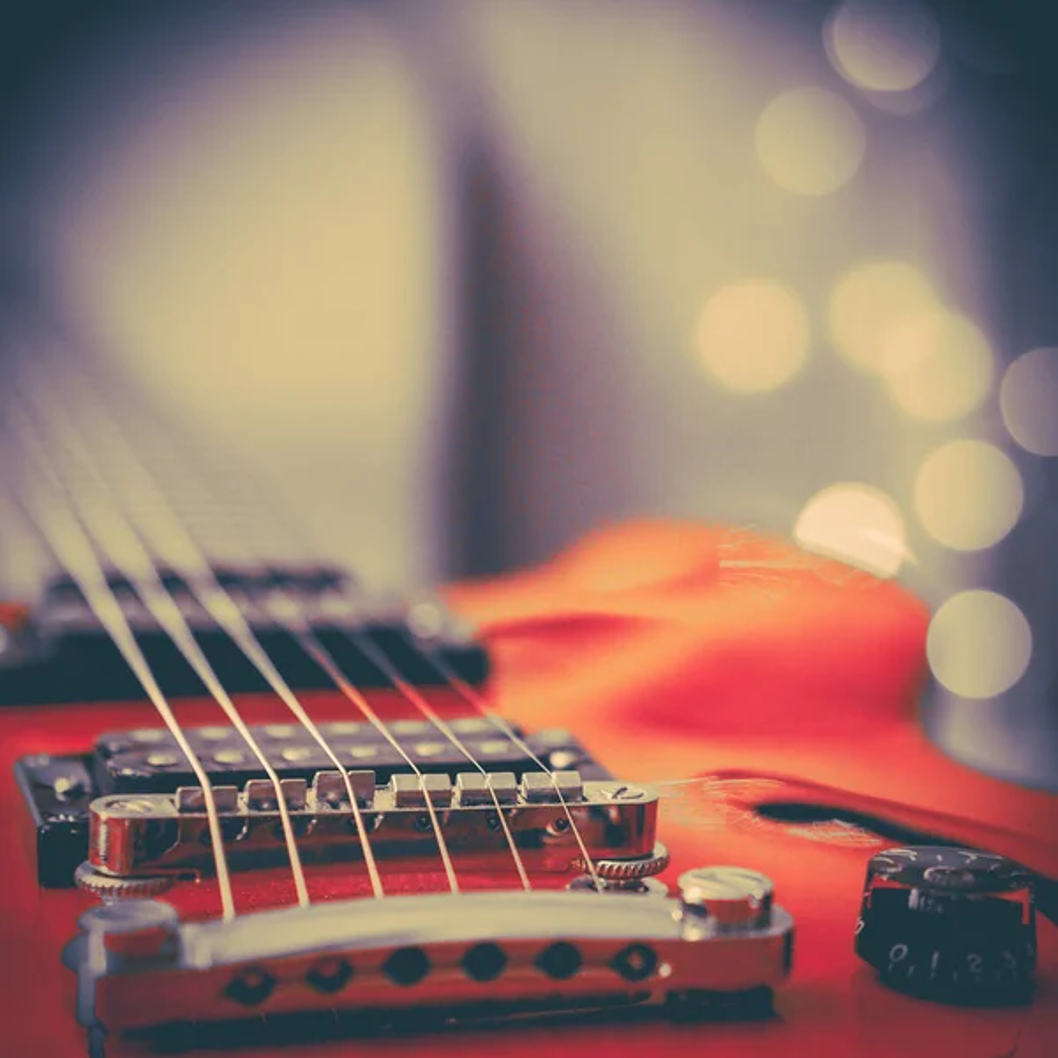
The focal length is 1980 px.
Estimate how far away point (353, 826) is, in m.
0.309
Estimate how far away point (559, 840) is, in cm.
31.3
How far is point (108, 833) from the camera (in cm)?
29.8
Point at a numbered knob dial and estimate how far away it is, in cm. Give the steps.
Pixel: (949, 924)
Opposite edges: (864, 889), (1034, 960)
Size in pixels = √((1034 - 864)² + (960 - 889)²) = 184 px
Actual size ≈ 2.7 cm
Depth = focal length × actual size / size in pixels = 1980 × 2.7 / 184 = 29.1 cm
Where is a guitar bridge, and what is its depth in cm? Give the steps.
Pixel: (439, 953)
Opposite edges: (74, 968), (789, 937)
Size in pixels = √((789 - 74)² + (968 - 937)²) = 716 px
Actual size ≈ 9.9 cm
Depth = focal length × actual size / size in pixels = 1980 × 9.9 / 716 = 27.4 cm
